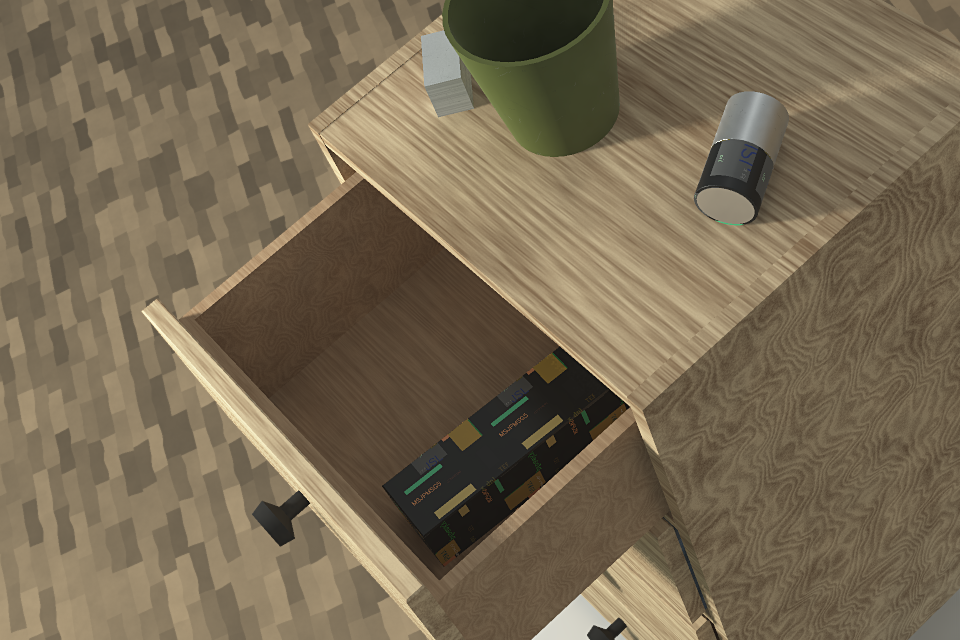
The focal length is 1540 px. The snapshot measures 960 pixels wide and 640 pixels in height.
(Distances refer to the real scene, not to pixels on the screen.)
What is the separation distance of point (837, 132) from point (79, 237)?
7.850 feet

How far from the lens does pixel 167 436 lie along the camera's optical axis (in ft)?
8.740

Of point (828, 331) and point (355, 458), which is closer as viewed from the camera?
point (828, 331)

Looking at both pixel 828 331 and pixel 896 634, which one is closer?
pixel 828 331

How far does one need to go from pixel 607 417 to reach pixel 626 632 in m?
0.418

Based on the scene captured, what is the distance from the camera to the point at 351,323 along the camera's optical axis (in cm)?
98.4

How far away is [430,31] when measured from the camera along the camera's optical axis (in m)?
0.913

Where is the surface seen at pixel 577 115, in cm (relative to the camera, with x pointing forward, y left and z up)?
(80.3, -5.1, 10.7)

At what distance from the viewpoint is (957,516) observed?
113.0 centimetres

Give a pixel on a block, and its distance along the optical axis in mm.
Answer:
(445, 76), 853 mm

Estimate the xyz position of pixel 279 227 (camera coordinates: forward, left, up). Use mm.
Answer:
(2857, 373, 172)

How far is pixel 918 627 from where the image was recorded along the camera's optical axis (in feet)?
4.021

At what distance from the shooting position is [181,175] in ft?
9.840

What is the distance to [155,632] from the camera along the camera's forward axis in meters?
2.458

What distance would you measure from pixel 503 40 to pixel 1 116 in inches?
103.31

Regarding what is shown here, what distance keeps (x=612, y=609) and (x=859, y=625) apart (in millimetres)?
195

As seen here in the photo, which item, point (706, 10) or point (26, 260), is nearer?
point (706, 10)

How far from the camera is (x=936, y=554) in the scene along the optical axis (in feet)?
3.771
